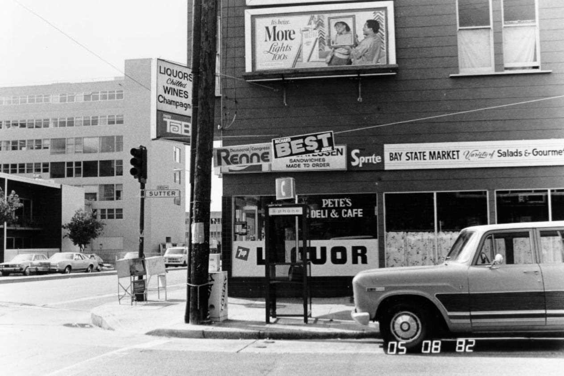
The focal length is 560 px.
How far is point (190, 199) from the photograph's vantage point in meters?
11.4

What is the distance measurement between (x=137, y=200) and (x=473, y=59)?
5212cm

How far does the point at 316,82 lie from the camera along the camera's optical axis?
14.1 meters

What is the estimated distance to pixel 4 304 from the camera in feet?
50.5

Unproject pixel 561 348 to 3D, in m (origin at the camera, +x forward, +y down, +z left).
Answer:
(7.89, 2.28, -3.98)

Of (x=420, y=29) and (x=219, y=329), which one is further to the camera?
(x=420, y=29)

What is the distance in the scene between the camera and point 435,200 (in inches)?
533

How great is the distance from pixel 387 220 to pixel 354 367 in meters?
6.98

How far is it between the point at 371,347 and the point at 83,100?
61491 mm

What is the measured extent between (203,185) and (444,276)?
488 cm

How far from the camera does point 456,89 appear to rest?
44.8 ft

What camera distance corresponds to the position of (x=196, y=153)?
10.9 metres

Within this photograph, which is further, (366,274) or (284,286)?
(284,286)

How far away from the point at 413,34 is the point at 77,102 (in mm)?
56813

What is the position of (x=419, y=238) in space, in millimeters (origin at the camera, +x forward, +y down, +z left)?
(13508, 1238, -3349)

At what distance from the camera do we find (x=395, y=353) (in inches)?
312

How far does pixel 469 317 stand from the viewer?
789 cm

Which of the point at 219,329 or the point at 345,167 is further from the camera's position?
the point at 345,167

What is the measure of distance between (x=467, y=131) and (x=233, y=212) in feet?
20.1

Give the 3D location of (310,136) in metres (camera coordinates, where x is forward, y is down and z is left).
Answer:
(11.36, -1.05, -0.59)

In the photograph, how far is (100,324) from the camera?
457 inches
